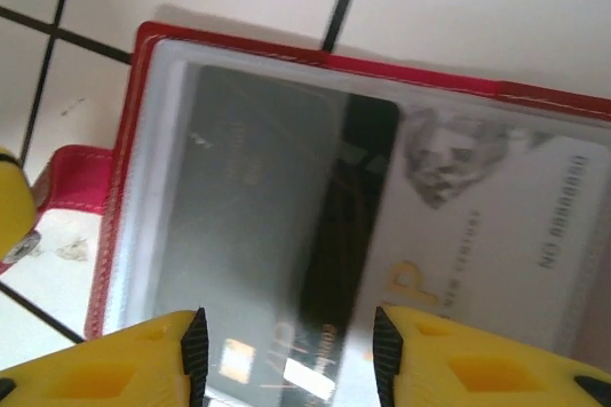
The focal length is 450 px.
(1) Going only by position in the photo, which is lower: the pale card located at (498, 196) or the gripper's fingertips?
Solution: In the photo, the gripper's fingertips appear lower than the pale card located at (498, 196).
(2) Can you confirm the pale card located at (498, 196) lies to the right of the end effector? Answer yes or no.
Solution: Yes.
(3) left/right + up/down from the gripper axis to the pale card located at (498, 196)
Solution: You'd move 4.8 cm right and 2.0 cm up.
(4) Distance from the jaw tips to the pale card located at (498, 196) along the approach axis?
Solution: About 2.2 cm, forward only.
